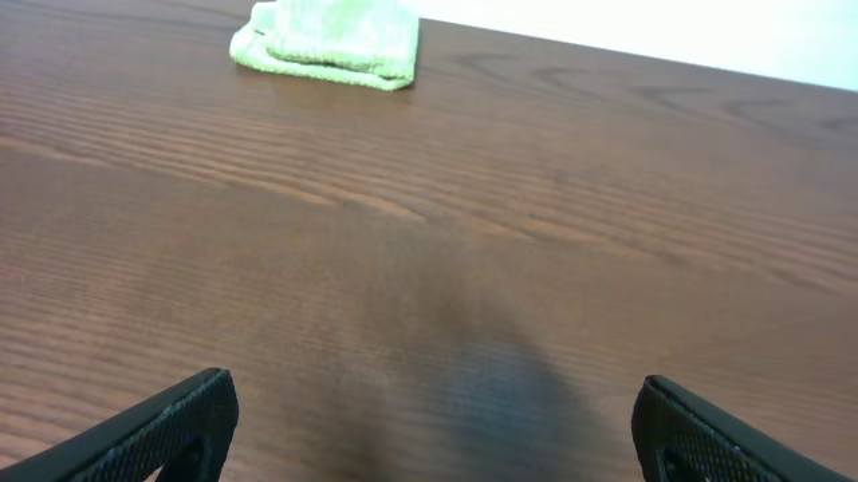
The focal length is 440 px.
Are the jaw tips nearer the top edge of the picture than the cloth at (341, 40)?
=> no
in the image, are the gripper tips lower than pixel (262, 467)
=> no
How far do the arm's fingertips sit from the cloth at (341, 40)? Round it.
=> approx. 15 inches
